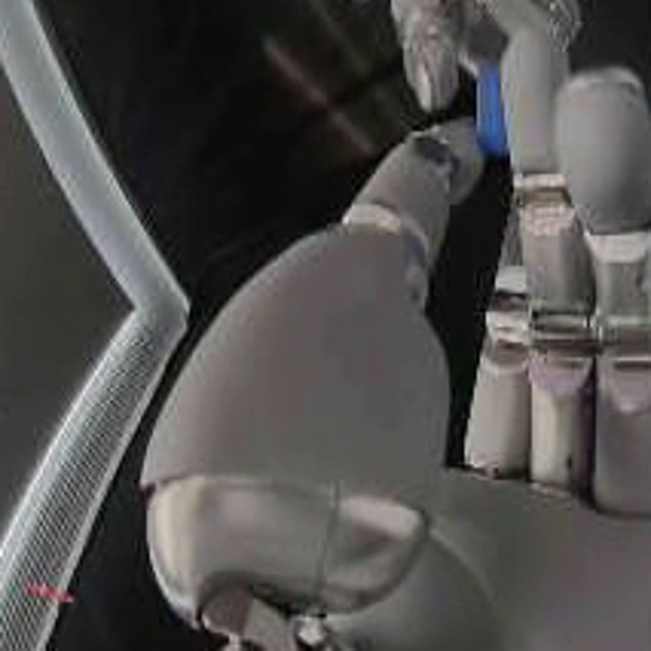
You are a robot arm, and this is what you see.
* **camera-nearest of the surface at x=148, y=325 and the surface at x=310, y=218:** surface at x=310, y=218
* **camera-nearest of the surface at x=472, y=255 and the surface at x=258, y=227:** surface at x=472, y=255
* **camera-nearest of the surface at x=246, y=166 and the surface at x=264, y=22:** surface at x=264, y=22
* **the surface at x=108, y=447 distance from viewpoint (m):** 1.59
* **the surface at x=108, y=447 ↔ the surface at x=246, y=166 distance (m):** 1.03
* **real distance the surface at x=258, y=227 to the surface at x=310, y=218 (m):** 0.23
